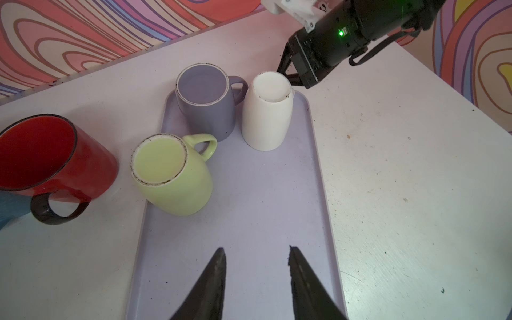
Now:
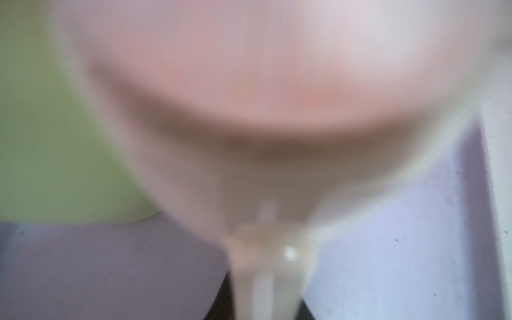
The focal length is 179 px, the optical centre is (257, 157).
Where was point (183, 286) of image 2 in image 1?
[221, 227]
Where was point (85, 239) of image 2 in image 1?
[177, 223]
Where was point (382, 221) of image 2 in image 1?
[287, 183]
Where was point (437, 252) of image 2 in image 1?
[307, 187]
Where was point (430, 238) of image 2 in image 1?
[304, 184]
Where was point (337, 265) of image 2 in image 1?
[274, 203]
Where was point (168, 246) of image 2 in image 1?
[211, 216]
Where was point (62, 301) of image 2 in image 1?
[177, 246]
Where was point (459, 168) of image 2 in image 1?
[312, 155]
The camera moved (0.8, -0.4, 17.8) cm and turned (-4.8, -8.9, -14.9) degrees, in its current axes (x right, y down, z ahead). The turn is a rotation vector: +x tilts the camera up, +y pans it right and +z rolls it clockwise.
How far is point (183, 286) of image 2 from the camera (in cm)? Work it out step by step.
Same point in image 1: (221, 227)
Lens distortion: small, but non-square pixels can throw off triangulation
Estimated depth ~ 9.8 cm
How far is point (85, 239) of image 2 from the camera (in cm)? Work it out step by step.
Same point in image 1: (177, 223)
Lens distortion: small, but non-square pixels can throw off triangulation
Estimated depth ~ 10.3 cm
